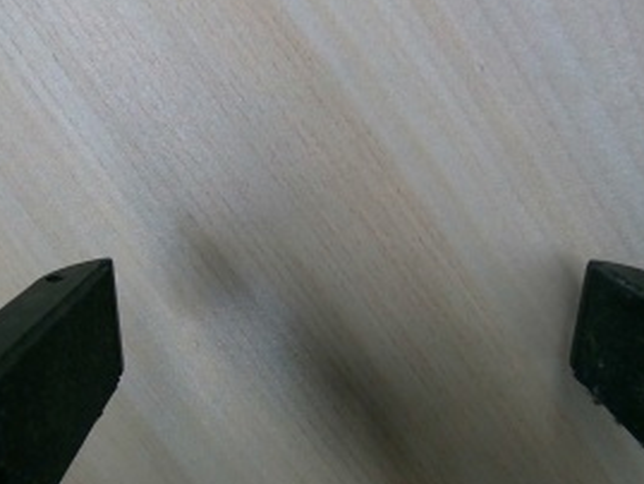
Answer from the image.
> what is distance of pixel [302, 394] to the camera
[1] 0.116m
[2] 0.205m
1
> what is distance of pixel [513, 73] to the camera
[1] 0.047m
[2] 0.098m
2
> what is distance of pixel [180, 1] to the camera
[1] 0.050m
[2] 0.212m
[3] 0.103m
3
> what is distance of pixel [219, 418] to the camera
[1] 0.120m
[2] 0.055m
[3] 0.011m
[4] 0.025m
1
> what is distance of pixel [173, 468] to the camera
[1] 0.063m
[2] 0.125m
2
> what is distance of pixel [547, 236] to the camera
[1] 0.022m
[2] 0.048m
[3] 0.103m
3
